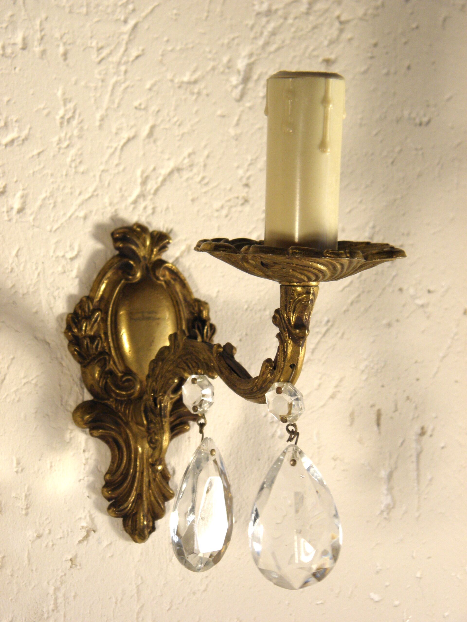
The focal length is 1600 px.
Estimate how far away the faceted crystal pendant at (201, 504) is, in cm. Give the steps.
Edges: (203, 438), (203, 571)
Actual span ≈ 4.8 cm
Span in pixels = 571 - 438 = 133 px
Distance from the camera = focal length · actual span / span in pixels = 1600 · 4.8 / 133 = 57.7 cm
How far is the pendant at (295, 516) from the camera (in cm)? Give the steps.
Edges: (286, 446), (320, 580)
Actual span ≈ 4.7 cm
Span in pixels = √((320 - 286)² + (580 - 446)²) = 138 px
Distance from the camera = focal length · actual span / span in pixels = 1600 · 4.7 / 138 = 54.5 cm
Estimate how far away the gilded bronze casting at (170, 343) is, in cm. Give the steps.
Edges: (400, 249), (128, 535)
Actual span ≈ 13.8 cm
Span in pixels = √((400 - 128)² + (535 - 249)²) = 395 px
Distance from the camera = focal length · actual span / span in pixels = 1600 · 13.8 / 395 = 55.9 cm
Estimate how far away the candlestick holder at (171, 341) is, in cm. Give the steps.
Edges: (404, 251), (130, 538)
Actual span ≈ 13.8 cm
Span in pixels = √((404 - 130)² + (538 - 251)²) = 397 px
Distance from the camera = focal length · actual span / span in pixels = 1600 · 13.8 / 397 = 55.6 cm
